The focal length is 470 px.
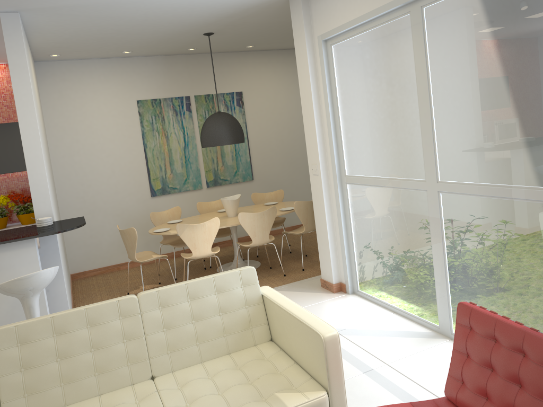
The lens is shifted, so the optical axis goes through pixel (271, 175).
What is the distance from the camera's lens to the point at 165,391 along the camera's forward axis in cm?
263

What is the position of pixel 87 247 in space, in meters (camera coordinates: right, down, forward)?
(-2.73, 1.06, 6.98)

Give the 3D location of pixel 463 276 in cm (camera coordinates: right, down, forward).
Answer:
(145, 76, 353)

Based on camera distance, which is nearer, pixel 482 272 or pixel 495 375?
pixel 495 375

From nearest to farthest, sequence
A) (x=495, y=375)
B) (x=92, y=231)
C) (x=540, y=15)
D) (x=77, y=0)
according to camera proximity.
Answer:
(x=495, y=375) < (x=540, y=15) < (x=77, y=0) < (x=92, y=231)

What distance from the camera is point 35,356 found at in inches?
102

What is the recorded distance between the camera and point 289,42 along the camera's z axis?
7561 millimetres

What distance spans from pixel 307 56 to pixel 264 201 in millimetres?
2991

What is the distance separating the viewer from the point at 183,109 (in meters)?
7.46

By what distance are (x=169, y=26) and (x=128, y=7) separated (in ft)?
3.28

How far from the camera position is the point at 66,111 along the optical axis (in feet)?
22.3

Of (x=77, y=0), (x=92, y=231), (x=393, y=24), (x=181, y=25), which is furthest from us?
(x=92, y=231)

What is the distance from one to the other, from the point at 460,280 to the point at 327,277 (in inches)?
71.4

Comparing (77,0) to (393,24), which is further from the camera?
(77,0)

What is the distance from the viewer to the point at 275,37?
704 centimetres

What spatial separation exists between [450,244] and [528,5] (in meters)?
1.76

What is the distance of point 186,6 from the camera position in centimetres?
484

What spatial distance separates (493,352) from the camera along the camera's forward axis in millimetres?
2194

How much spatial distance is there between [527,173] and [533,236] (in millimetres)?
403

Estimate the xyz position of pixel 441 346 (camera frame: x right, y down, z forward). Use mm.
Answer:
(1322, 1324, 3641)

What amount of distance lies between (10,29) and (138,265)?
405 cm

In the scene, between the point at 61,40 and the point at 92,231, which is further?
the point at 92,231

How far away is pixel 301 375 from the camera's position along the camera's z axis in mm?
2626
